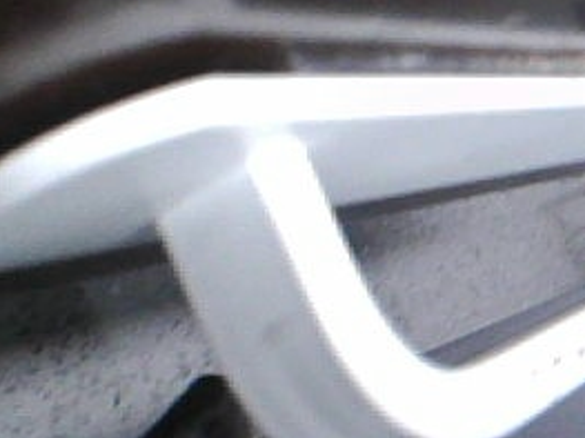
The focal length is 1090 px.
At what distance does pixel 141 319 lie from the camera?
0.295 metres

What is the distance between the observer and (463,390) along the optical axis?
0.098m

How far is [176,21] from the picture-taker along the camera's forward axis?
0.070 metres

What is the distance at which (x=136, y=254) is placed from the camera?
107 mm

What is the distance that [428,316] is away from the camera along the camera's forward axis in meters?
0.417

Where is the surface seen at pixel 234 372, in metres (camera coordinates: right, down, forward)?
(-0.005, 0.013, 0.095)

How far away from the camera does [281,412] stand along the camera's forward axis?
9.4cm

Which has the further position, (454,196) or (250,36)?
(454,196)

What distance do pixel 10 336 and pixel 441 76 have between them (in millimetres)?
183

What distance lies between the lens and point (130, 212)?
0.091m

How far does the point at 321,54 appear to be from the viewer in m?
0.088

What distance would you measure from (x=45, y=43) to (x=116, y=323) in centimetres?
22.8

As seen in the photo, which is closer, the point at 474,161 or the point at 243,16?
the point at 243,16

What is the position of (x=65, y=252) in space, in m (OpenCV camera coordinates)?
(-0.018, 0.003, 0.095)

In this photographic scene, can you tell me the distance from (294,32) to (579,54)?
0.061 meters

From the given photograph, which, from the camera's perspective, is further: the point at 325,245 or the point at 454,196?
the point at 454,196

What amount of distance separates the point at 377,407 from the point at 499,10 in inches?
1.47

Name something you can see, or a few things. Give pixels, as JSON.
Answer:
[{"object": "white looped band", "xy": [414, 414]}]
